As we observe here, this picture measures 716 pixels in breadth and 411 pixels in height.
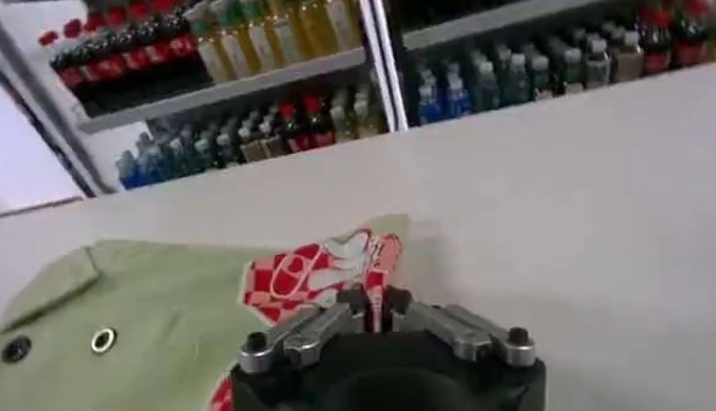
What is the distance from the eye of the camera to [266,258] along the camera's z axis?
0.922 feet

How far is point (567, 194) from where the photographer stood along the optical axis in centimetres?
25.8

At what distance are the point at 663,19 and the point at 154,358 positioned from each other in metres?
1.249

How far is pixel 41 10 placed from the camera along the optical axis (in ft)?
5.275

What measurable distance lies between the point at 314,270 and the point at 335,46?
0.906 m

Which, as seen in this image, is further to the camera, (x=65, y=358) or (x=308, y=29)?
(x=308, y=29)

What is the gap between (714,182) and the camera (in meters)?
0.233

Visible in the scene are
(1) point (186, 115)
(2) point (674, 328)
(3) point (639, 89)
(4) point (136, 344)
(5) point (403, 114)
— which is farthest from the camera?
(1) point (186, 115)

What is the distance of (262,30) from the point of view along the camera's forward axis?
3.372 ft

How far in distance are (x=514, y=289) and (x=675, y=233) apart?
9.3 centimetres

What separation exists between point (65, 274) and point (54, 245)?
0.086 metres

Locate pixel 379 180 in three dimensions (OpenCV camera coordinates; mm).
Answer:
(18, -20, 335)

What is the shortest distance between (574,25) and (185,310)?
128.9 centimetres

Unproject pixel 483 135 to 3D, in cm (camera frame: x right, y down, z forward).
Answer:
(11.1, -6.2, 35.2)

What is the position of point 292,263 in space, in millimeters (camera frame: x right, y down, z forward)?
(-44, 39, 266)

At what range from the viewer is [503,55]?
106.9cm

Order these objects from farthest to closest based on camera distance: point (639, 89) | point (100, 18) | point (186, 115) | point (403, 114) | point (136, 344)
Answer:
point (186, 115) > point (100, 18) > point (403, 114) > point (639, 89) > point (136, 344)

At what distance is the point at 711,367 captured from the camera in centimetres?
15.2

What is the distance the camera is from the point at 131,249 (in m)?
0.345

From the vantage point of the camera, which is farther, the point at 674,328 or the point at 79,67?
the point at 79,67

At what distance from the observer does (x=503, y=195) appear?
0.903ft

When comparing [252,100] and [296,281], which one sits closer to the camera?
[296,281]

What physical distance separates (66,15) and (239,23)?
917 mm
